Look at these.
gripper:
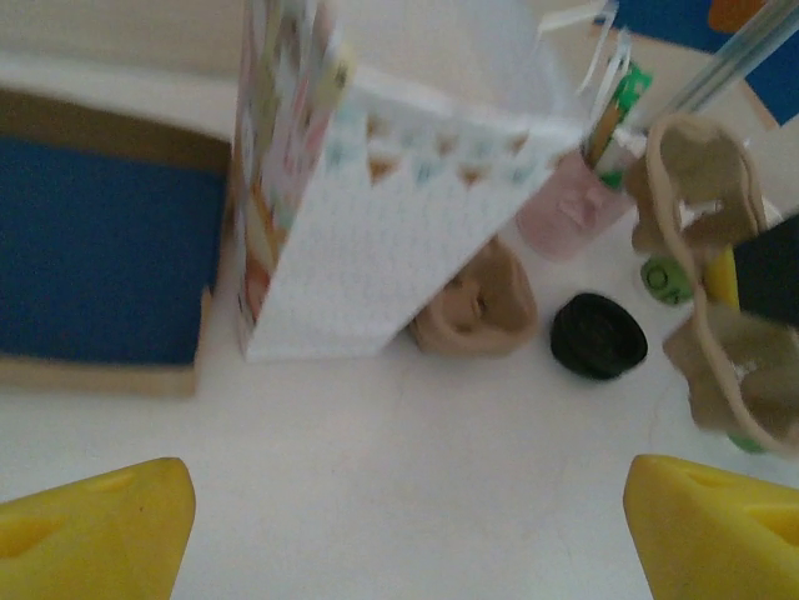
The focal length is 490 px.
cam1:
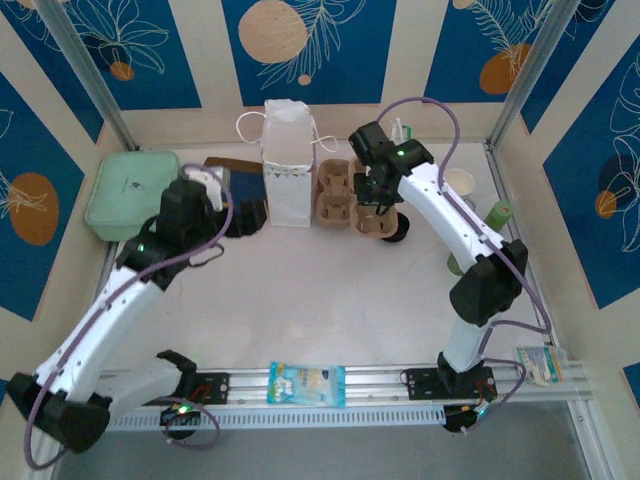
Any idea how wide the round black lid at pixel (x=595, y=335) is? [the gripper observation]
approximately 8.4 centimeters
